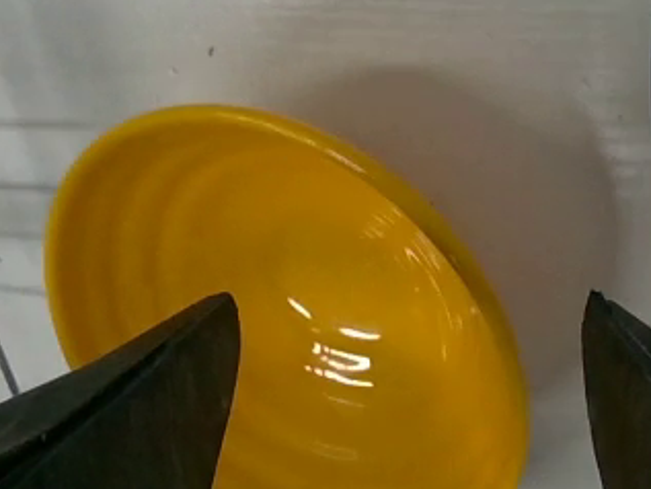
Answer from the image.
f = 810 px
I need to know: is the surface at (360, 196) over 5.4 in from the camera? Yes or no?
Yes
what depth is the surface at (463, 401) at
8.0 in
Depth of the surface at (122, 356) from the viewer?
4.6 in
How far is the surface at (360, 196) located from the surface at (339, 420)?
2.6 in
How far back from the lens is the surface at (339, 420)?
9.0 in
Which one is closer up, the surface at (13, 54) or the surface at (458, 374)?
The surface at (458, 374)
